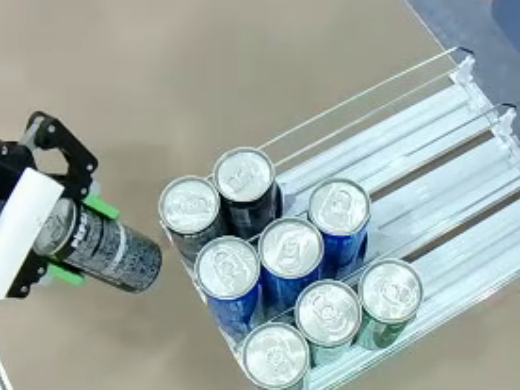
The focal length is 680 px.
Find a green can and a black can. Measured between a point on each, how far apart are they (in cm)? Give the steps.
Green can: pixel (389, 291), depth ~ 52.4 cm
Black can: pixel (245, 179), depth ~ 56.8 cm
Difference in the image plane ~ 14.8 cm
Depth difference = 56.8 - 52.4 = 4.4 cm
Total distance = sqrt(difference in the image plane**2 + depth difference**2) = sqrt(14.8**2 + 4.4**2) = 15.4 cm
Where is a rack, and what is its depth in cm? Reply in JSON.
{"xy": [468, 208], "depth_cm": 69.4}
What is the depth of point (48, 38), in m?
0.756
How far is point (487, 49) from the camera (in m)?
1.837
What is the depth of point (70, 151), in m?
0.462
